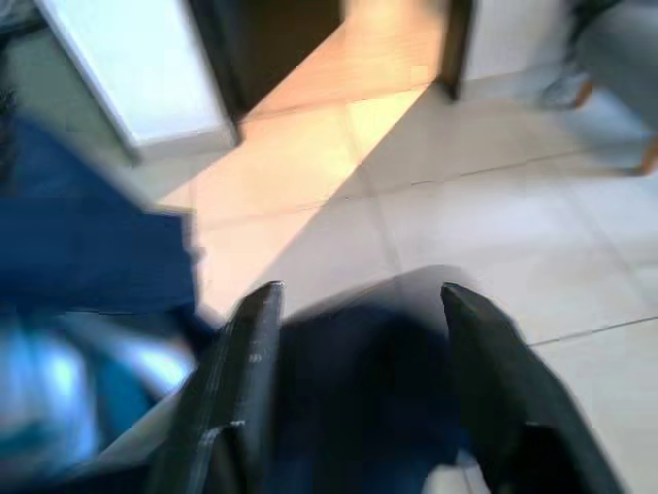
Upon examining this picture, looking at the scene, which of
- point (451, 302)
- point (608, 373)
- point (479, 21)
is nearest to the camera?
point (451, 302)

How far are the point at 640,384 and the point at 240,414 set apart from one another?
101.1 cm

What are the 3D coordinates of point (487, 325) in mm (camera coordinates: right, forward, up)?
(32, 85, -17)

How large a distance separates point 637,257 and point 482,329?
1098 millimetres

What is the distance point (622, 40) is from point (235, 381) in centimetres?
123.4

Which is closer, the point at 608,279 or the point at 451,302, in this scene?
the point at 451,302

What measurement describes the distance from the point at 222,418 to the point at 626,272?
1.11 metres

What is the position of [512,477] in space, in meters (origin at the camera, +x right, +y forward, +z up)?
(0.033, 0.074, -0.042)

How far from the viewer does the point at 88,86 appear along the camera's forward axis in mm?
1062

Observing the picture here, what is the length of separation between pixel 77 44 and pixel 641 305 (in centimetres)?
140.9

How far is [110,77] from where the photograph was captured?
107.3 cm

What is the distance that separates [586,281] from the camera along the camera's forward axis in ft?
3.06

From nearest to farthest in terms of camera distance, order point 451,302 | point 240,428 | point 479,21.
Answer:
1. point 240,428
2. point 451,302
3. point 479,21

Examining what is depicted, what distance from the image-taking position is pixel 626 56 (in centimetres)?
97.3

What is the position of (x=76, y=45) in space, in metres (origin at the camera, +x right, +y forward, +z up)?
(-0.602, 0.989, 0.464)

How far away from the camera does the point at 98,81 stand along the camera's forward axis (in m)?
1.06

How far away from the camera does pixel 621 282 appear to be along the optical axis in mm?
924

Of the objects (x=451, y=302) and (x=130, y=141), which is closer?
(x=451, y=302)

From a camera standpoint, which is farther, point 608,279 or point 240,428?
point 608,279

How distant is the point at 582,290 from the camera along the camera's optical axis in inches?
36.33

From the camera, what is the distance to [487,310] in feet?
0.30

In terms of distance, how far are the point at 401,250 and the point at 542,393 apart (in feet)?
3.20

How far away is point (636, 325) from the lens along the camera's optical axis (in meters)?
0.87
